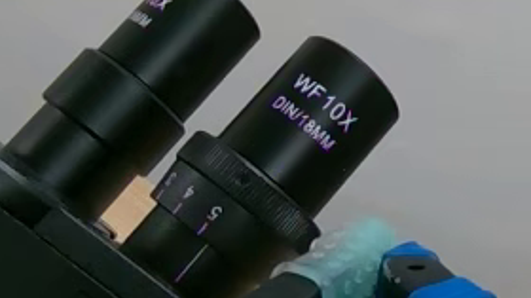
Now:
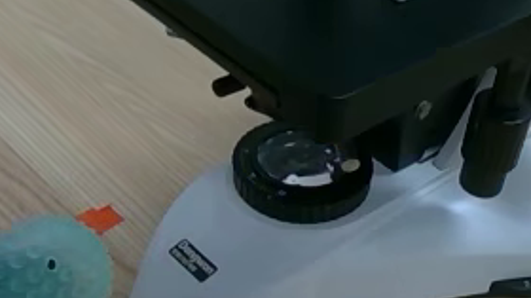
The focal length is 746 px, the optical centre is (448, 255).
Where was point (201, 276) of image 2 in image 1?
out of view
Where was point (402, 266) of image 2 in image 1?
out of view
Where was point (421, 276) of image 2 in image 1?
out of view
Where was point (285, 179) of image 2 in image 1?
out of view
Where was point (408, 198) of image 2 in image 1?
out of view
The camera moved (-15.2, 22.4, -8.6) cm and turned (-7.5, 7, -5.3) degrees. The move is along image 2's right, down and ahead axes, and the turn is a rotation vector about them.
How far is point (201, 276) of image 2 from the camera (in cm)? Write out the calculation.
Same point in image 1: out of view, so can't triangulate
Depth: about 32.7 cm
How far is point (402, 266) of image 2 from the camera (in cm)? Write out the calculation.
Same point in image 1: out of view, so can't triangulate
Depth: about 36.5 cm
